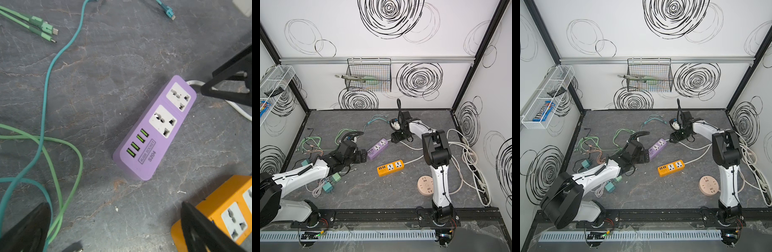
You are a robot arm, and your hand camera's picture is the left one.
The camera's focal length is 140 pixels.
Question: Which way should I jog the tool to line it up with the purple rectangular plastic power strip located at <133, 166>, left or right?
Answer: Right

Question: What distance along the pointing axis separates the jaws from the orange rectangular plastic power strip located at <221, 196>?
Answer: 7.7 cm

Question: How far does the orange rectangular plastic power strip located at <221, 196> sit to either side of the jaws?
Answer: 15.5 cm to the right

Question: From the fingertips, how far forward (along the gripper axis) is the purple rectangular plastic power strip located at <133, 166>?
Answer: 6.9 cm

